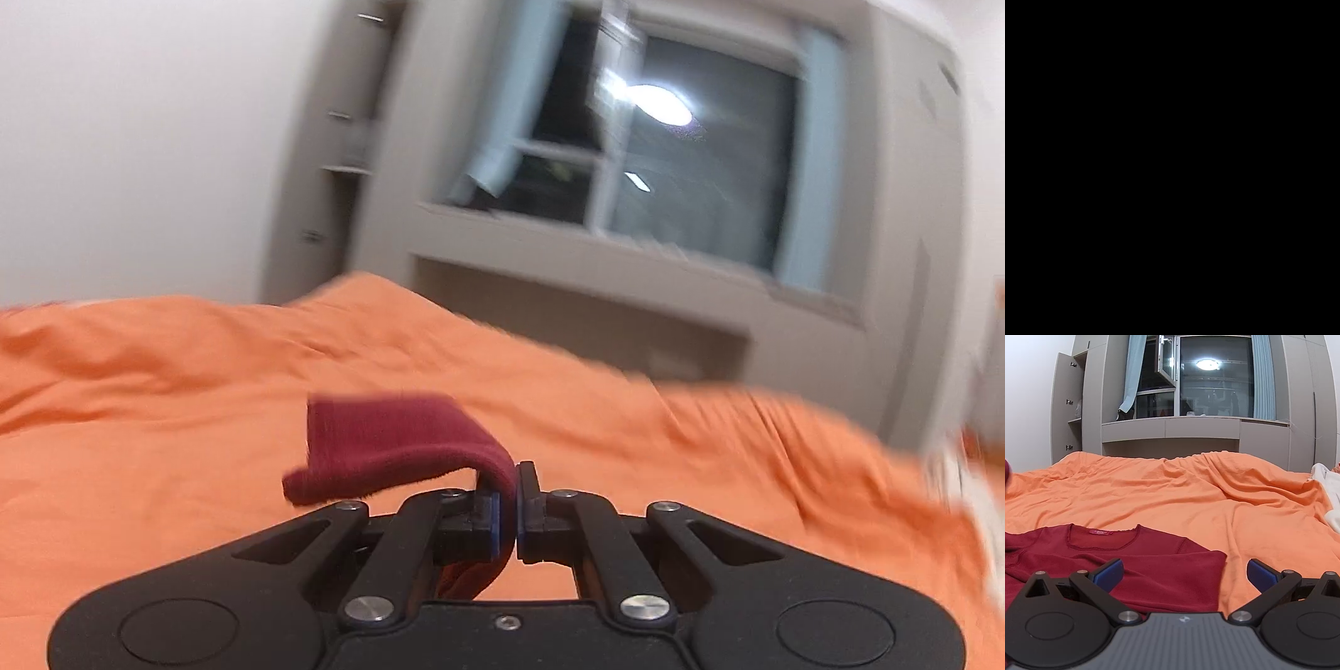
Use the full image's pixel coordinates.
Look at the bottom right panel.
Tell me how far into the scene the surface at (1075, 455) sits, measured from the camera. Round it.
Approx. 1.3m
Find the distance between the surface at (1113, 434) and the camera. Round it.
Approx. 1.9m
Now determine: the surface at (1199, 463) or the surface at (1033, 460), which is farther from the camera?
The surface at (1033, 460)
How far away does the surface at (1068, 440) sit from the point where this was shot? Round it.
Approx. 2.0m
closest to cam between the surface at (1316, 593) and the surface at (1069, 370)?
The surface at (1316, 593)
